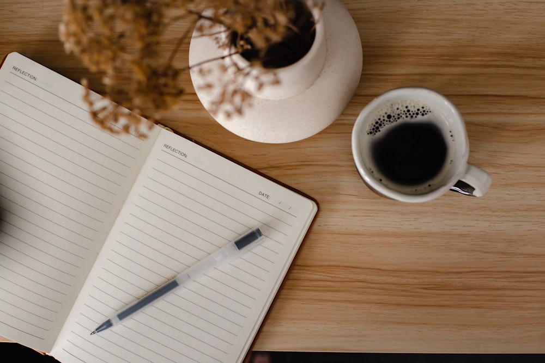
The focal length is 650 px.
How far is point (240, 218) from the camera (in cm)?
51.8
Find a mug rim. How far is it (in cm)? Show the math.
Position in the image: (363, 125)
Edge pixels: (352, 129), (467, 160)
Apparent size = sqrt((467 - 352)**2 + (160 - 129)**2) = 119 px
Real size ~ 8.3 cm
Distance from the camera = focal length * real size / apparent size = 650 * 8.3 / 119 = 45.3 cm
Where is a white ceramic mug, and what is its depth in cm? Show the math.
Position in the image: (413, 122)
Edge pixels: (359, 115), (488, 188)
Apparent size = sqrt((488 - 359)**2 + (188 - 115)**2) = 148 px
Real size ~ 10.9 cm
Distance from the camera = focal length * real size / apparent size = 650 * 10.9 / 148 = 47.9 cm
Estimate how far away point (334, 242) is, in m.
0.519
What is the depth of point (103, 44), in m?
0.360
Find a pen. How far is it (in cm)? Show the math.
Position in the image: (187, 275)
Edge pixels: (91, 334), (261, 233)
Apparent size = sqrt((261 - 91)**2 + (334 - 233)**2) = 198 px
Real size ~ 15.5 cm
Distance from the camera = focal length * real size / apparent size = 650 * 15.5 / 198 = 50.9 cm
